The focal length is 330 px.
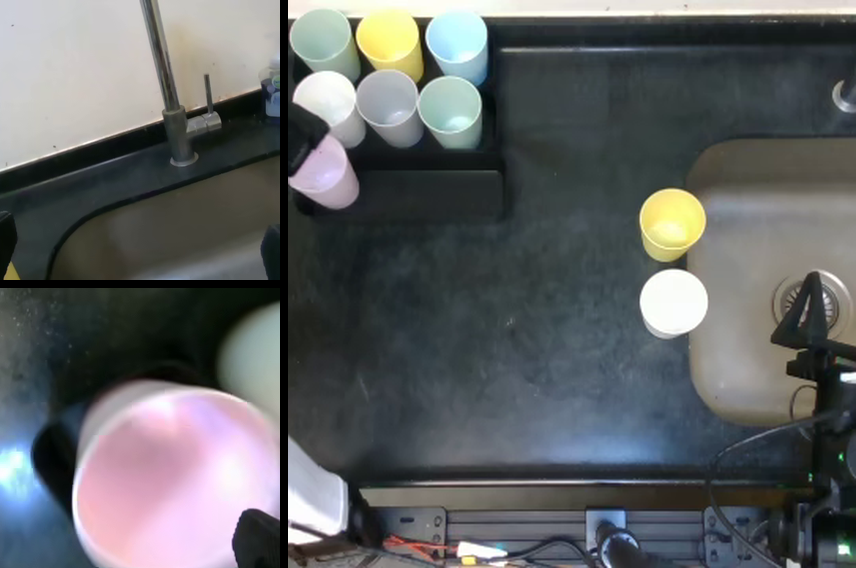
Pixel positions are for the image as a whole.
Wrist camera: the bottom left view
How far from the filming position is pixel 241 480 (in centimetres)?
14.9

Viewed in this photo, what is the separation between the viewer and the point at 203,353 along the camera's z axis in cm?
21.0

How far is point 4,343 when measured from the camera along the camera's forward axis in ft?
0.580

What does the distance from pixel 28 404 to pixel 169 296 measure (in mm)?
102

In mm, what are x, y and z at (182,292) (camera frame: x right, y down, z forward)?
(23, -77, 198)

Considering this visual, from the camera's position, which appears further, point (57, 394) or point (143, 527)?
point (57, 394)

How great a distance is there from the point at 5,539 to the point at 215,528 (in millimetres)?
140

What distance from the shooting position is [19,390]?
187 millimetres

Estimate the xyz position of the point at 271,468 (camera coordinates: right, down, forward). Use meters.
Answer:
(0.047, 0.015, 0.138)

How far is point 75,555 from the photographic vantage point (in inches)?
8.99

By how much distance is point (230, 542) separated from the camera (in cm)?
14.3

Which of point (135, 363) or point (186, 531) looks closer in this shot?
point (186, 531)

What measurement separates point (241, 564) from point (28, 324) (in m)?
0.151

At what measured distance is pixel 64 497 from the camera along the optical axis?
21.3 centimetres

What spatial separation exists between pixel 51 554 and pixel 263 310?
7.70 inches

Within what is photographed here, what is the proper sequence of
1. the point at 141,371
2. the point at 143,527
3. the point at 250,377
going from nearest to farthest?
the point at 143,527
the point at 250,377
the point at 141,371

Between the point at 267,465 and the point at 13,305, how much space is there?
0.473ft

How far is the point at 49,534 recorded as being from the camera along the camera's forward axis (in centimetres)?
21.9

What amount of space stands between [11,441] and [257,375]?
136 mm

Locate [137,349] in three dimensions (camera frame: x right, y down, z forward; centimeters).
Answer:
(-0.2, -4.6, 20.0)

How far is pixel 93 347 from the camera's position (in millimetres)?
192

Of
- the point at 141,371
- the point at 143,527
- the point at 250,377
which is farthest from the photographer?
the point at 141,371
